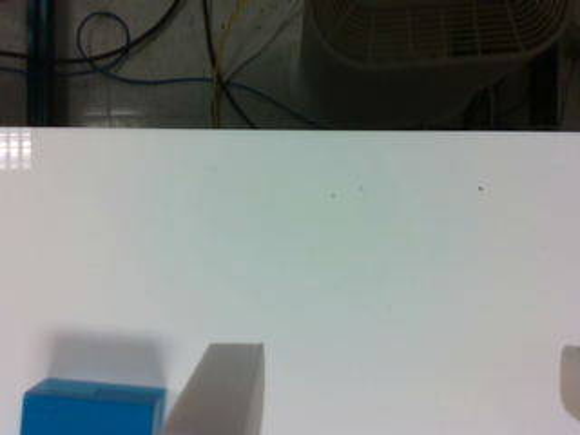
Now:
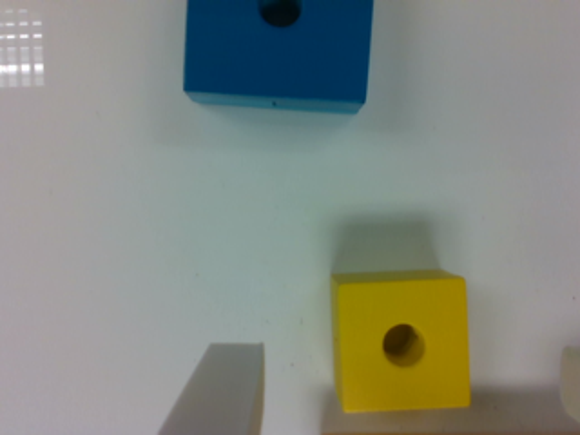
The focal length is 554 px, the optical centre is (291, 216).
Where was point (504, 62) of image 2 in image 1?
out of view
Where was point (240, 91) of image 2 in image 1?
out of view
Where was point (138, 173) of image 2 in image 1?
out of view
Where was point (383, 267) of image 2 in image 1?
out of view
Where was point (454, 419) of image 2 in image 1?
out of view
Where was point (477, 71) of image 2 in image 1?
out of view
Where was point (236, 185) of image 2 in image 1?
out of view
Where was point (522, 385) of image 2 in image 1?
out of view
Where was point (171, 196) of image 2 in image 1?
out of view
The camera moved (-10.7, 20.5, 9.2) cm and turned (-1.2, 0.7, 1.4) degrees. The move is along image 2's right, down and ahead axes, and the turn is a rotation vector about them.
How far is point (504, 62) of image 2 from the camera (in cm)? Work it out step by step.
Match in image 1: out of view, so can't triangulate
Estimated depth ~ 23.5 cm
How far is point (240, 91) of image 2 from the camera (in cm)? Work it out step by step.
Match in image 1: out of view, so can't triangulate
Estimated depth ~ 20.2 cm
